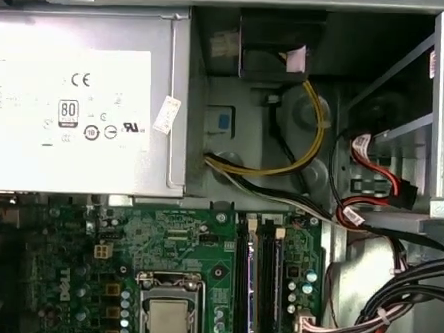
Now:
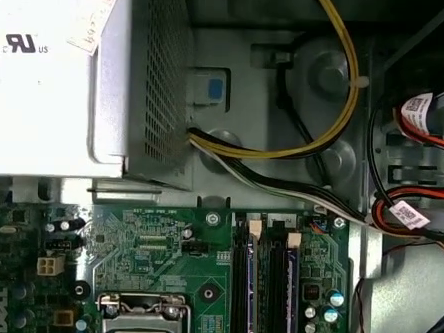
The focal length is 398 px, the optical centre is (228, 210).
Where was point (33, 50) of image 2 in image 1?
[137, 131]
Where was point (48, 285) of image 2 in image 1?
[100, 266]
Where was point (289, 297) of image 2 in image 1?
[276, 274]
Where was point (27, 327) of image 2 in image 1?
[85, 296]
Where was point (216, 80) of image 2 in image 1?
[224, 115]
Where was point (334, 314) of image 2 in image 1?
[310, 287]
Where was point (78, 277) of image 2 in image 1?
[122, 260]
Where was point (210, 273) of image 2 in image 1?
[219, 257]
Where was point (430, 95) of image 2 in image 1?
[369, 136]
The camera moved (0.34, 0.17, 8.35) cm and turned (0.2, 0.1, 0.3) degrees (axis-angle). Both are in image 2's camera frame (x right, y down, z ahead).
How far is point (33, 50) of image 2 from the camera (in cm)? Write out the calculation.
Match in image 1: (137, 131)
Lens distortion: small
With the camera's turn undone = (137, 131) rotated by (-0.2, -0.1, -0.3) degrees = (136, 133)
Shift in x = 136 - 33 = 103 px
Pixels from centre = 136 - 228 = -92 px
Depth = (focal length * move right - pixels from centre * move ahead) / shift = (398 * 0.34 - (-92) * 8.35) / 103 = (135.32 - (-768.2)) / 103 = 903.52 / 103 = 8.8 cm
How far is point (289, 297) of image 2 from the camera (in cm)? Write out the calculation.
Match in image 1: (276, 274)
Lens distortion: small
With the camera's turn undone = (276, 274) rotated by (-0.2, -0.1, -0.3) degrees = (276, 275)
Shift in y = 275 - 297 = -22 px
Pixels from centre = 275 - 210 = 65 px
Depth = (focal length * move down - pixels from centre * move ahead) / shift = (398 * 0.17 - 65 * 8.35) / (-22) = (67.66 - 542.75) / (-22) = -475.09 / (-22) = 21.6 cm
